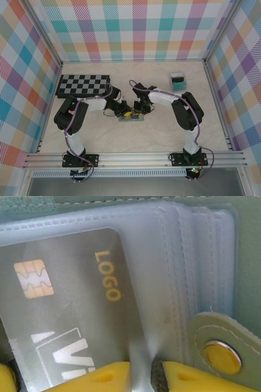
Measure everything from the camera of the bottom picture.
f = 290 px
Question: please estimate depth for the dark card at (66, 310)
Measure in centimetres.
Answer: 8.5

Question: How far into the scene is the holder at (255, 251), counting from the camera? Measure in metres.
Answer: 0.067

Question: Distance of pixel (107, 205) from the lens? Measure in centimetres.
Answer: 7.5

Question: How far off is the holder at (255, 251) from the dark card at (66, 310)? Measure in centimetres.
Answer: 5.3

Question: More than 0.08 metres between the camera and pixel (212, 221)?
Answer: no

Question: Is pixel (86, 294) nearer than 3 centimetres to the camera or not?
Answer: no

